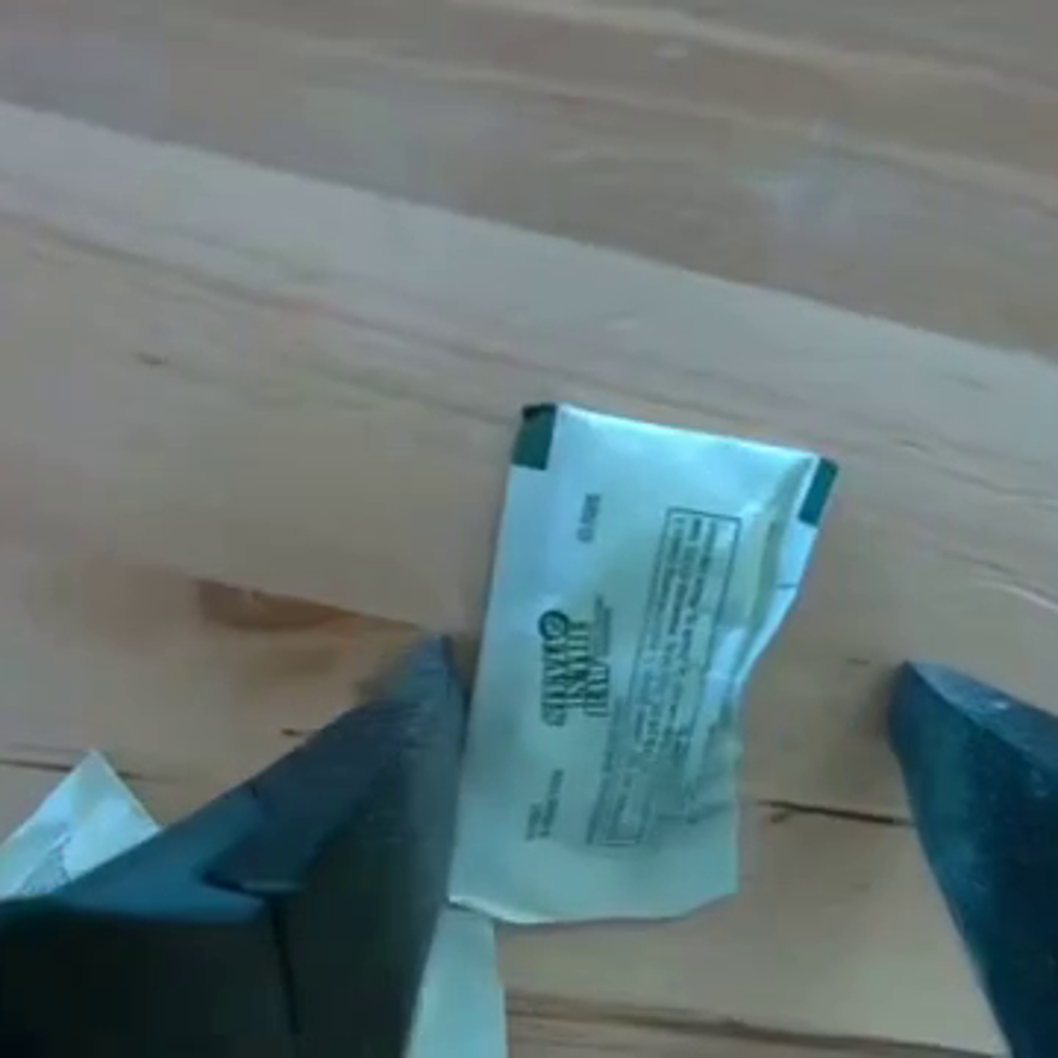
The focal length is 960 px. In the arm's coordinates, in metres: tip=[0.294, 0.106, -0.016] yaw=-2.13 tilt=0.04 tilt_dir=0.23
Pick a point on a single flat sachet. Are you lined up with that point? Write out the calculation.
Single flat sachet: pixel (633, 630)
Going straight down, the gripper lands at: (693, 694)
Error right in the picture ≈ -0.008 m
Error up in the picture ≈ 0.010 m
Picture right, in the arm's axes = (cos(yaw), sin(yaw)) = (cos(-2.13), sin(-2.13)) = (-0.531, -0.848)
Picture up, in the arm's axes = (-sin(yaw), cos(yaw)) = (0.848, -0.531)
Move = error right × picture right + error up × picture up = -0.008 × (-0.531, -0.848) + 0.010 × (0.848, -0.531) = (0.013, 0.001) m
New position = tip + move = (0.294, 0.106) + (0.013, 0.001) = (0.307, 0.107) m
Distance to move = √(0.013² + 0.001²) = 0.013 m
Lined up (within 0.02 m)? 0.013 < 0.02, so yes
